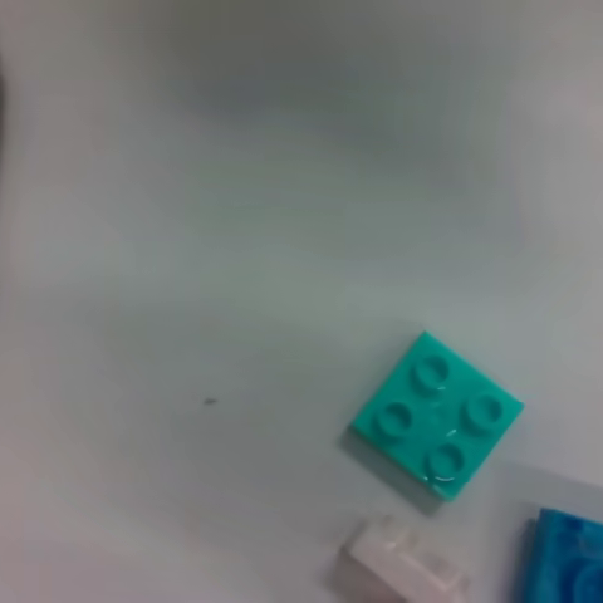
Operator: How far is the teal square brick from me, looking through this camera in m? Just the number.
Robot: 0.190
Operator: Give me the width of the teal square brick, please. Answer in m. Just the number.
Robot: 0.030
Operator: Calculate the distance from the teal square brick at (439, 415) to the blue block at (584, 562). Answer in m. Just the number.
Robot: 0.047
